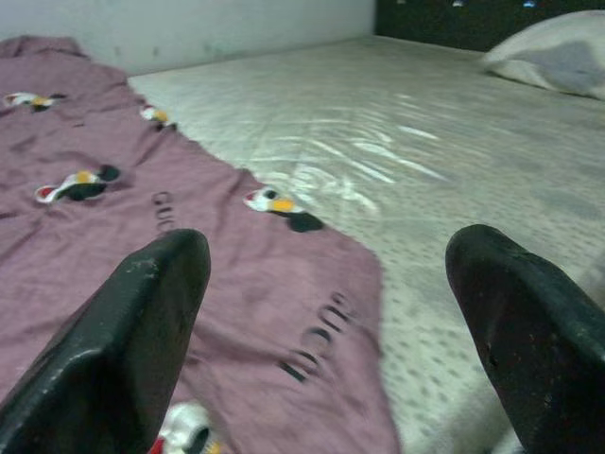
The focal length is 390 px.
Depth estimate for the point at (304, 290), please. Tell me briefly.
I'd say 32.8 cm.
How far from the camera would you say the point at (27, 54) is? Tell me briefly.
104.0 cm from the camera.
Find the distance between the point at (70, 114) and the camera. Tell me briefly.
Its depth is about 85.3 cm.
how far is it the point at (47, 42) to the point at (255, 384)
Tell me briefly.
About 122.9 cm.
in the picture how much farther away the point at (47, 42) is than the point at (472, 302)
Tell me briefly.
Approximately 98.9 cm.
In this picture, how far from the camera is the point at (255, 384)? Tell me briefly.
That's 27.3 cm.
How far is the point at (317, 355) from where the picture was taken? Tell me briefly.
Somewhere near 29.2 cm.
